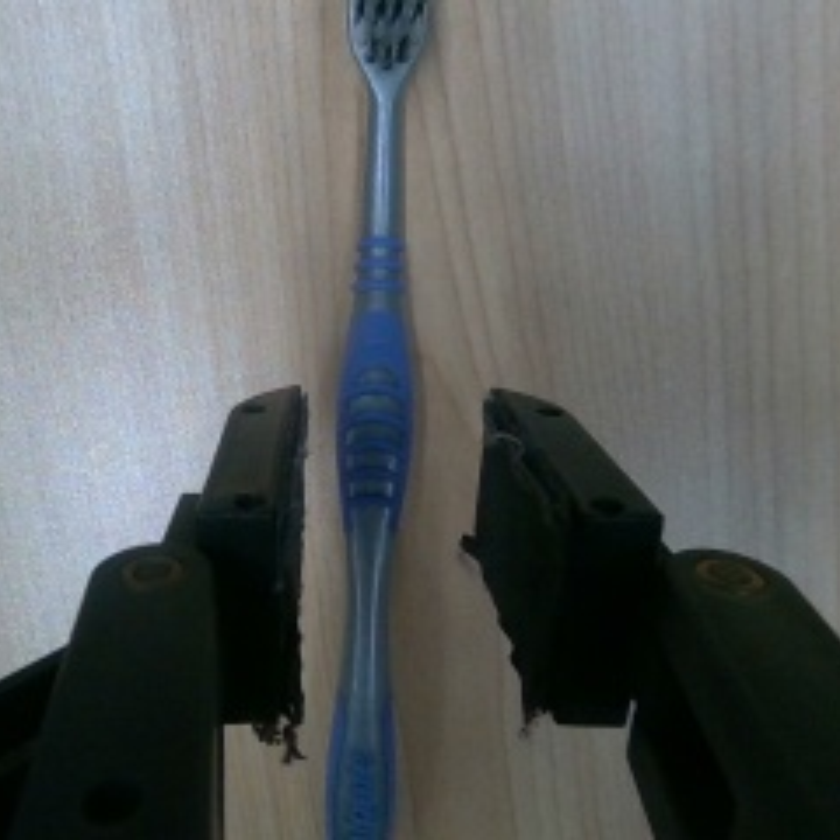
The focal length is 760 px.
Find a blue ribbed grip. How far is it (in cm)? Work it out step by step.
Pixel: (376, 351)
Edges: (371, 504), (385, 238)
Size in pixels = √((385 − 371)² + (504 − 238)²) = 266 px
Physical size ≈ 4.5 cm
Distance = focal length × physical size / size in pixels = 760 × 4.5 / 266 = 12.9 cm
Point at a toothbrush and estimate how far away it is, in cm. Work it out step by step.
Pixel: (372, 761)
Edges: (341, 418), (410, 420)
Size in pixels = √((410 − 341)² + (420 − 418)²) = 69 px
Physical size ≈ 1.2 cm
Distance = focal length × physical size / size in pixels = 760 × 1.2 / 69 = 13.2 cm
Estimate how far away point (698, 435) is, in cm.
13.9
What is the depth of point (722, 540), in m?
0.143
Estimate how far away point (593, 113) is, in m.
0.129
